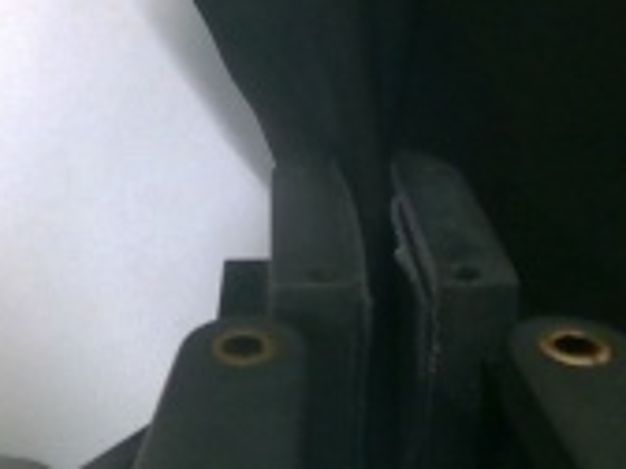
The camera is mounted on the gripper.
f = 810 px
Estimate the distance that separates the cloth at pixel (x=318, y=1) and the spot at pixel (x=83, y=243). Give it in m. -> 0.055 m
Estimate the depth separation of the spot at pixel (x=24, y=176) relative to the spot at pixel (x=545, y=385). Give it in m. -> 0.068 m
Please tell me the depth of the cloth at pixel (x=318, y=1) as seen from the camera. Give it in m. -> 0.115 m
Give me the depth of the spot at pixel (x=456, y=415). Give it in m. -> 0.080 m
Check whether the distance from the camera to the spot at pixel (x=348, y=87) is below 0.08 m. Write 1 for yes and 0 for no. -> 0
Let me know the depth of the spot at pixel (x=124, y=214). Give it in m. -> 0.133 m
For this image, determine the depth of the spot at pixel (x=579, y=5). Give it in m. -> 0.141 m
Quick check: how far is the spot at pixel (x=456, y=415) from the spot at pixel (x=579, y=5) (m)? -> 0.090 m
